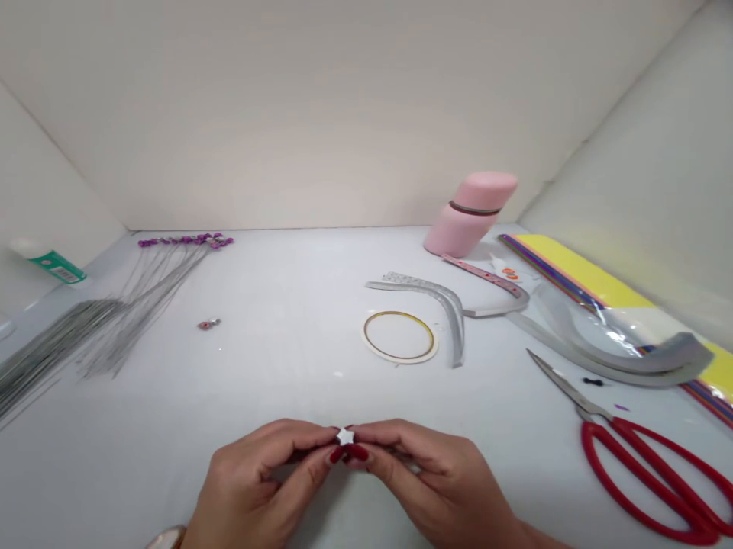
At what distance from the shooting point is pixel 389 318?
329mm

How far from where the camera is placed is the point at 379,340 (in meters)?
0.297

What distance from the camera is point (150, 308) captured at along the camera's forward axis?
10.35 inches

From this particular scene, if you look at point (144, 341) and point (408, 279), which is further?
point (408, 279)

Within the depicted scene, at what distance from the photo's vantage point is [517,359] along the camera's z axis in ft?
1.050

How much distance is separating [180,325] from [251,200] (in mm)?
395

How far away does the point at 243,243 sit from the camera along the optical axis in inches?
16.02

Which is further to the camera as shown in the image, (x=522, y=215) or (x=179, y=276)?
(x=522, y=215)

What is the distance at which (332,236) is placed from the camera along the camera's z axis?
1.532 ft

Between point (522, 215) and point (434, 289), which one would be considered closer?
point (434, 289)

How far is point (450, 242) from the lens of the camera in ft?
1.435

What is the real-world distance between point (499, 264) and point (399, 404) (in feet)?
1.116

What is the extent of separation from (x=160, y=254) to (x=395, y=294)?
406mm

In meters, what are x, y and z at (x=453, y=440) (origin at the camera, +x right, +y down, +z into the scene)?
(0.055, 0.147, 0.177)

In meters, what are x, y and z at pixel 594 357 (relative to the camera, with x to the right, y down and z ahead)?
(0.248, 0.126, 0.342)

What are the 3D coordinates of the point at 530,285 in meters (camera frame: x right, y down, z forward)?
(0.236, 0.023, 0.430)

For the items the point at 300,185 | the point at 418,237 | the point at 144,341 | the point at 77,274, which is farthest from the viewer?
the point at 300,185

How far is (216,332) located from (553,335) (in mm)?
415

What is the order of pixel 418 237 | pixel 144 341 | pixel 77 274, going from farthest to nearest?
pixel 418 237 > pixel 77 274 > pixel 144 341

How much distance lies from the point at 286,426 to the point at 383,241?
397 millimetres

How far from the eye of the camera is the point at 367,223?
0.521 metres

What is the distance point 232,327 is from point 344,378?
6.11 inches

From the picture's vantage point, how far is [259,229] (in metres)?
0.451
